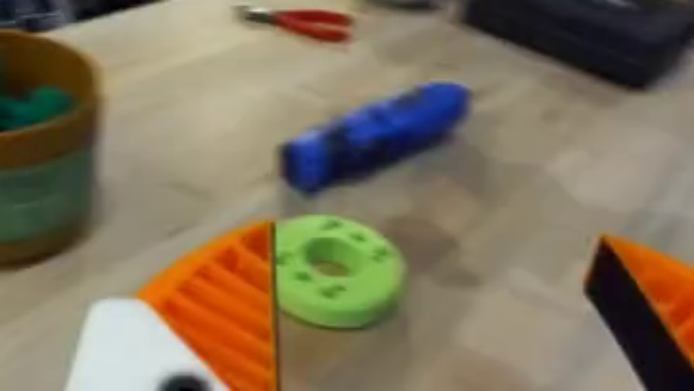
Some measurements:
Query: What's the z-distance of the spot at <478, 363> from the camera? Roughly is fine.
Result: 41 cm.
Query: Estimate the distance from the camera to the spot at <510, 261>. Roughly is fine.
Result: 50 cm.
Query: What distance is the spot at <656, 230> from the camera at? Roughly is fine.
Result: 57 cm.
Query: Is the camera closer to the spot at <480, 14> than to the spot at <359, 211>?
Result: No.
